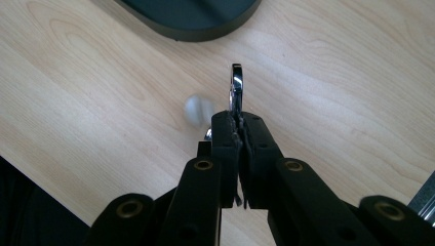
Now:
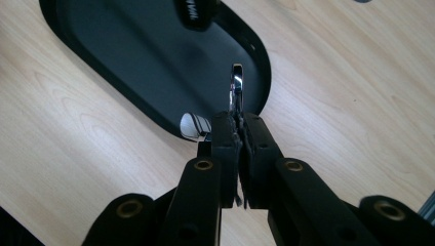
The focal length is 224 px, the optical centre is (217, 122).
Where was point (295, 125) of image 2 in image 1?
[312, 15]
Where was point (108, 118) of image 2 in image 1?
[83, 23]
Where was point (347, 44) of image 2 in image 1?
out of view
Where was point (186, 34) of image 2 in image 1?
out of view
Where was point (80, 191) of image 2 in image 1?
[58, 111]
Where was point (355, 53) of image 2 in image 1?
out of view
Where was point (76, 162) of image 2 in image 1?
[51, 78]
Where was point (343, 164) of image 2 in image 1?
[375, 60]
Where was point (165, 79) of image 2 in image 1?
out of view
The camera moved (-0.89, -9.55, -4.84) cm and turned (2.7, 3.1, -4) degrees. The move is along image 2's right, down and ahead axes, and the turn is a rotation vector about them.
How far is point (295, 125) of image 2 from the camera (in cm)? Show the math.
Same point in image 1: (312, 15)
Lens distortion: small
Without the rotation = (312, 15) rotated by (-2.7, -3.1, 4) degrees = (303, 36)
Disparity in y = 36 - 125 = -89 px
Pixels from centre = 36 - 122 = -86 px
Depth = (focal length * move down - pixels from centre * move ahead) / disparity = (224 * (-9.55) - (-86) * (-4.84)) / (-89) = (-2139.2 - 416.24) / (-89) = -2555.44 / (-89) = 28.7 cm
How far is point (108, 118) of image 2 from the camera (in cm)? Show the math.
Same point in image 1: (83, 23)
Lens distortion: small
Without the rotation = (83, 23) rotated by (-2.7, -3.1, 4) degrees = (76, 23)
Disparity in y = 23 - 118 = -95 px
Pixels from centre = 23 - 122 = -99 px
Depth = (focal length * move down - pixels from centre * move ahead) / disparity = (224 * (-9.55) - (-99) * (-4.84)) / (-95) = (-2139.2 - 479.16) / (-95) = -2618.36 / (-95) = 27.6 cm
